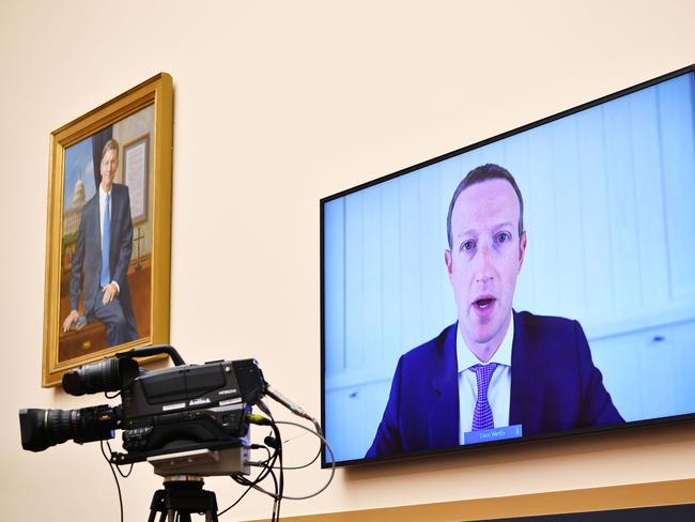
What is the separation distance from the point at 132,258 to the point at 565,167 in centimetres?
174

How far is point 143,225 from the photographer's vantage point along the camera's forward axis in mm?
3680

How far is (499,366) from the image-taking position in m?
2.52

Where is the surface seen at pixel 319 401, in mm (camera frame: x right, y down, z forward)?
(-76, 376, 2955)

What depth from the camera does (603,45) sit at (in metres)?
2.49

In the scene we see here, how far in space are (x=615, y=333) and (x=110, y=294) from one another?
78.2 inches

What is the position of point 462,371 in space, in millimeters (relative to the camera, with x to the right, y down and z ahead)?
(270, 260, 2592)

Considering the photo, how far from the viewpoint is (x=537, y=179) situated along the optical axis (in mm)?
2490

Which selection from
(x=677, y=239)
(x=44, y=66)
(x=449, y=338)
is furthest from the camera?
(x=44, y=66)

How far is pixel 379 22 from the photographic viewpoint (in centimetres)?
307

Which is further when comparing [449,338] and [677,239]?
[449,338]

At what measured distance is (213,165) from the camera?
352 cm

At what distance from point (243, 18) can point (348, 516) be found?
1.65 m

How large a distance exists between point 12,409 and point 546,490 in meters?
2.43

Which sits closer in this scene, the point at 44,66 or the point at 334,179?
the point at 334,179

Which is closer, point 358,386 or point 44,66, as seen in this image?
point 358,386

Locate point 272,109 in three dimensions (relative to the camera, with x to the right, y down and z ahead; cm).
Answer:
(-23, -46, 334)

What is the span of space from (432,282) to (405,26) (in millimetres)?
757

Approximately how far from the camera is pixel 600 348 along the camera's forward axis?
2.30 metres

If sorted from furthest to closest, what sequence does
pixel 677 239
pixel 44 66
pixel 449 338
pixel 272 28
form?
pixel 44 66 > pixel 272 28 > pixel 449 338 > pixel 677 239

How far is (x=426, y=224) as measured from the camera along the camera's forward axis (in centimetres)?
272

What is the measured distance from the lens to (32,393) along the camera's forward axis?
13.3 ft

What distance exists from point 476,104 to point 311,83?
0.66 meters
